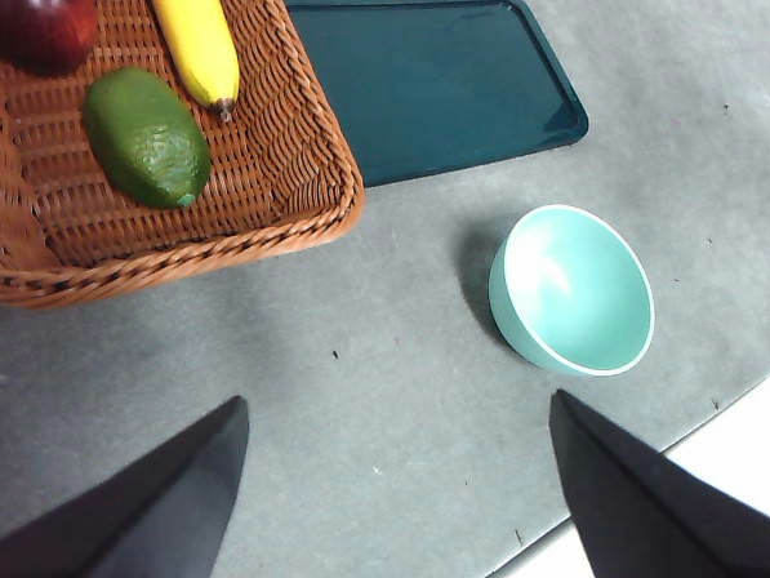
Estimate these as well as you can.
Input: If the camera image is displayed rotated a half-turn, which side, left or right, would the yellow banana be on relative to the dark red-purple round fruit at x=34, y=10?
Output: left
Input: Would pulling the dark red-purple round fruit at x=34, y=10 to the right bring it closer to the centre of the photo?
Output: yes
